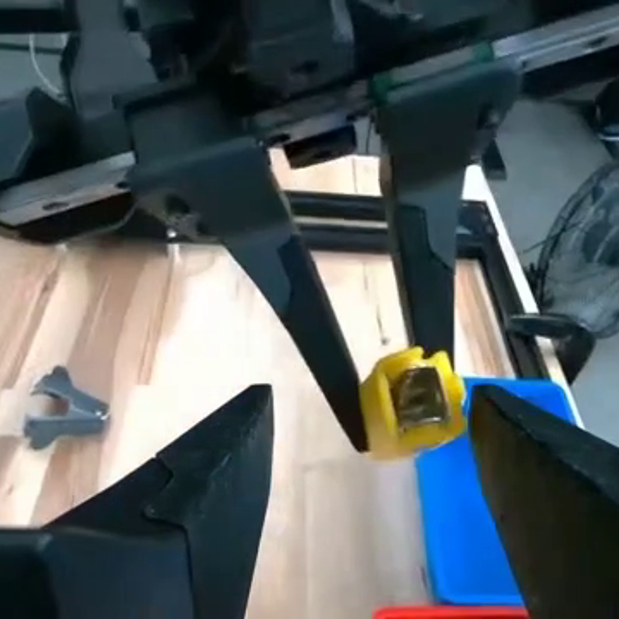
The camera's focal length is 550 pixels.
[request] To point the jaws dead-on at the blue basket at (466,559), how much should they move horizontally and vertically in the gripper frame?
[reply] 8.3cm to the right and 23.1cm down
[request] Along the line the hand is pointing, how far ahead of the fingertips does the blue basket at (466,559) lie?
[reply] approx. 19.1cm
